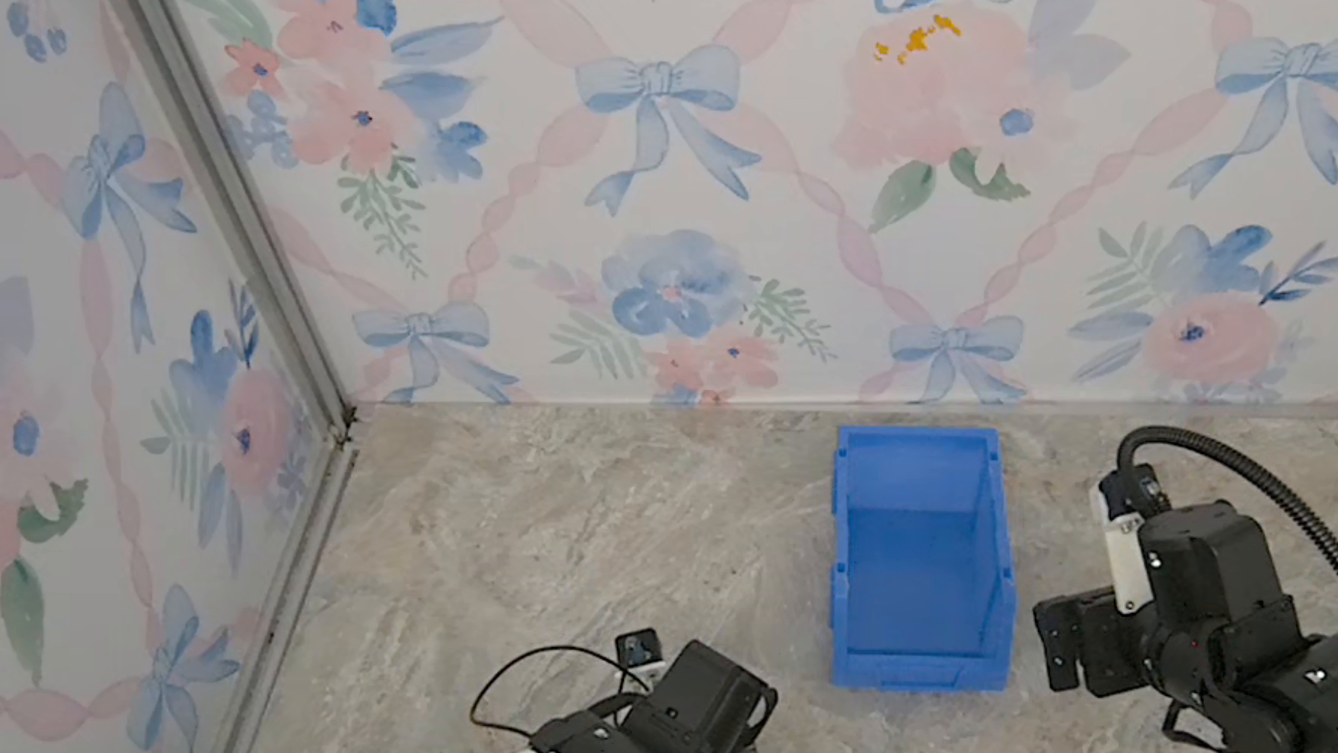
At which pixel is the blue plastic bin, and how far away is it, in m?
(901, 496), 1.112 m
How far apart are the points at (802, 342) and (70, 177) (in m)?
0.659
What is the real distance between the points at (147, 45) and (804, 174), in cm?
55.2
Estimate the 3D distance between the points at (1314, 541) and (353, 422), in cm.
103.9
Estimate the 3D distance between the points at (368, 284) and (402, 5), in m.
0.305
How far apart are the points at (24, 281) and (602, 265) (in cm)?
49.3
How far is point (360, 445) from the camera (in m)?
1.219
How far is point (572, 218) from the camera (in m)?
1.077
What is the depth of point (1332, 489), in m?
1.164
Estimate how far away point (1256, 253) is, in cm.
110.8
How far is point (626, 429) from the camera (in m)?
1.213
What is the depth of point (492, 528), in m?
1.129
